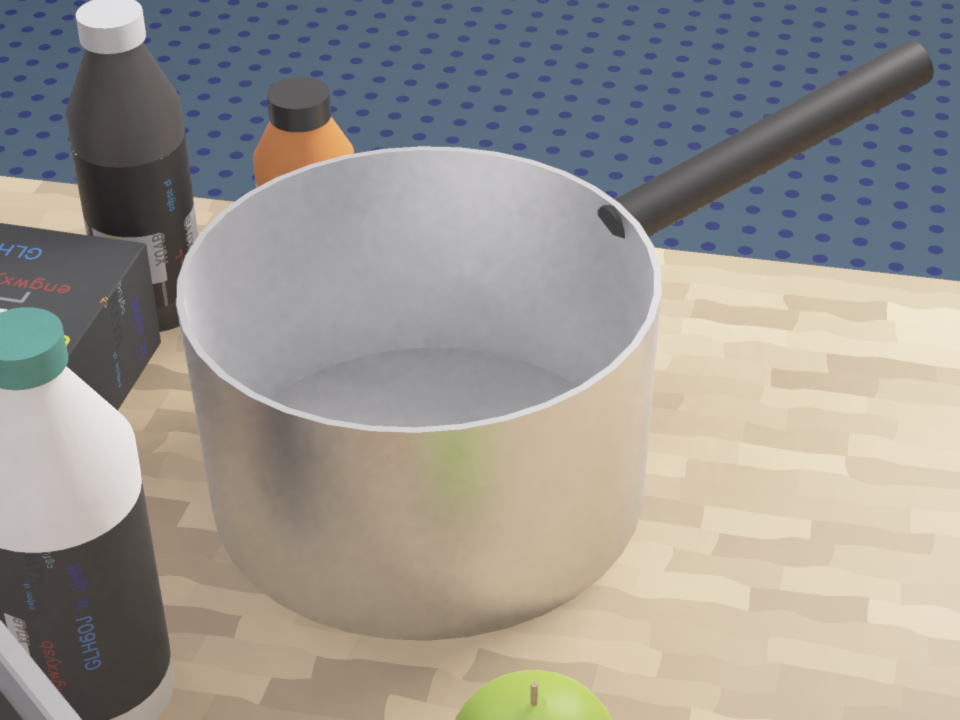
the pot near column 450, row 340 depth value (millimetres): 929
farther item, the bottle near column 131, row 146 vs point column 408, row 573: bottle near column 131, row 146
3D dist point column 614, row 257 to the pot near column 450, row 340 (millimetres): 120
